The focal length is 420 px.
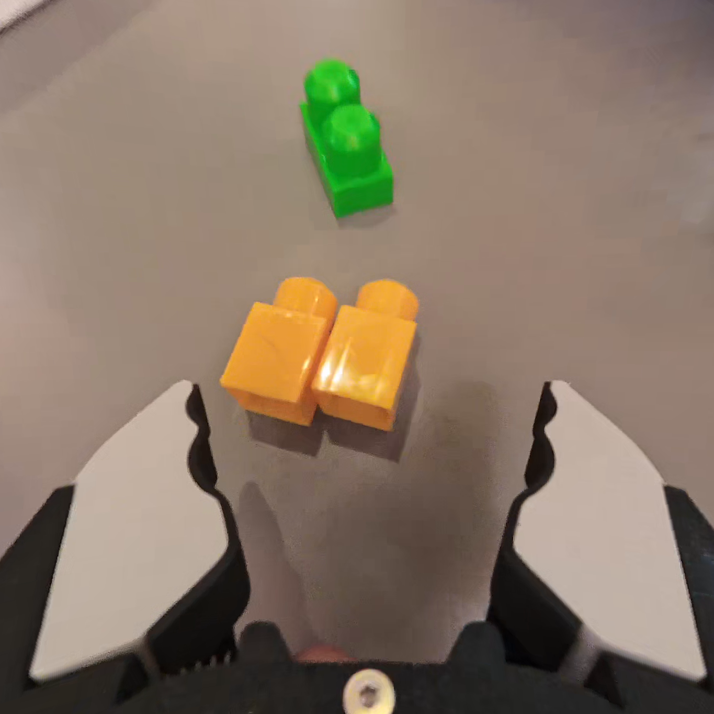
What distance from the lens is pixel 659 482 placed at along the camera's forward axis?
0.259 feet

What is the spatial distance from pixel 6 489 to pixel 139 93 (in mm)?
236

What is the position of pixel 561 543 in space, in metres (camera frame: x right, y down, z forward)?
(0.035, 0.032, 0.067)

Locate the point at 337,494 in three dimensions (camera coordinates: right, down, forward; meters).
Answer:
(-0.008, 0.059, 0.172)

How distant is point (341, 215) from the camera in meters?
0.232

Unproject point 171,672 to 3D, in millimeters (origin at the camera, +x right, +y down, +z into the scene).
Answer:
(-28, 48, 59)

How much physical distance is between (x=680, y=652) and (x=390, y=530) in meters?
0.121

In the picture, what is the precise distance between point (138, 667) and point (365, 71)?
311mm

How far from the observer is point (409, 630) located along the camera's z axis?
0.483 feet

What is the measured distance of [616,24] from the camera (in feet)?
0.930

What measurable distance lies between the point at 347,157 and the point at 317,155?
0.030 meters

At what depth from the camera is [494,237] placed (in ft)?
0.728

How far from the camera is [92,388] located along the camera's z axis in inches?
7.87

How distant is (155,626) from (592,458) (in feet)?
0.283

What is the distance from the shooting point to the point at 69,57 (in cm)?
29.9

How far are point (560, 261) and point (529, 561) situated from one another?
0.185 meters

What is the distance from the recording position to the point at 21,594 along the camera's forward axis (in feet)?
0.205

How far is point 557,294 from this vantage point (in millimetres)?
205
